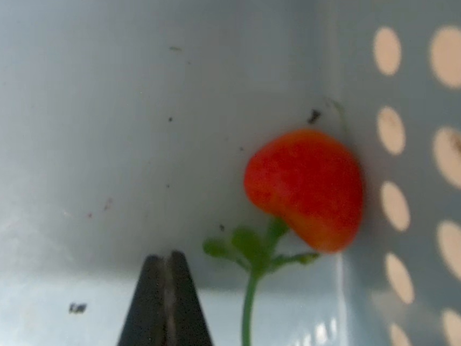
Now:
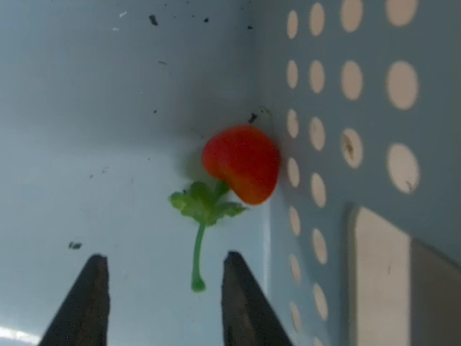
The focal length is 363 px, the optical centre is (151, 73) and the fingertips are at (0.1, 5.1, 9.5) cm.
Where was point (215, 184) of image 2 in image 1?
[267, 223]
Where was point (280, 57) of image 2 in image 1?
[350, 27]
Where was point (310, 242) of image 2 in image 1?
[439, 327]
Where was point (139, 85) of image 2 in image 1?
[143, 85]
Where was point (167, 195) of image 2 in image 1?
[200, 242]
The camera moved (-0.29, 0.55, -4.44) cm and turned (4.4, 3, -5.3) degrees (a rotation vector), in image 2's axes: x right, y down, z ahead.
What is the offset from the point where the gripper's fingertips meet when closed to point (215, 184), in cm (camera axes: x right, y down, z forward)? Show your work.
Match in image 1: (267, 223)
Lens distortion: small
With the camera's turn undone = (267, 223) rotated by (-4.4, -3, 5.3) degrees = (234, 264)
Disparity in y = 264 - 184 = 80 px
Pixels from centre = 264 - 73 = 191 px
Depth = (focal length × move down - pixels from centre × move ahead) / disparity = (363 × 0.55 - 191 × (-4.44)) / 80 = (199.65 - (-848.04)) / 80 = 1047.69 / 80 = 13.1 cm
Right of the camera ≈ 2.3 cm
Down from the camera ≈ 3.7 cm
Offset = (right, down, depth) - fingertips = (2.3, 3.7, 13.1) - (0.1, 5.1, 9.5) = (2.2, -1.4, 3.6) cm
Between the fingers? no
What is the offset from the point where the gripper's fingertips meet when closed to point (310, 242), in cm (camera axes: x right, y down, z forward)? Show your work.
Match in image 1: (439, 327)
Lens distortion: small
With the camera's turn undone = (439, 327) rotated by (-4.4, -3, 5.3) degrees = (399, 386)
Disparity in y = 386 - 242 = 144 px
Pixels from centre = 386 - 73 = 313 px
Depth = (focal length × move down - pixels from centre × move ahead) / disparity = (363 × 0.55 - 313 × (-4.44)) / 144 = (199.65 - (-1389.72)) / 144 = 1589.37 / 144 = 11.0 cm
Right of the camera ≈ 4.8 cm
Down from the camera ≈ 4.8 cm
Offset = (right, down, depth) - fingertips = (4.8, 4.8, 11.0) - (0.1, 5.1, 9.5) = (4.7, -0.3, 1.5) cm
Between the fingers? maybe
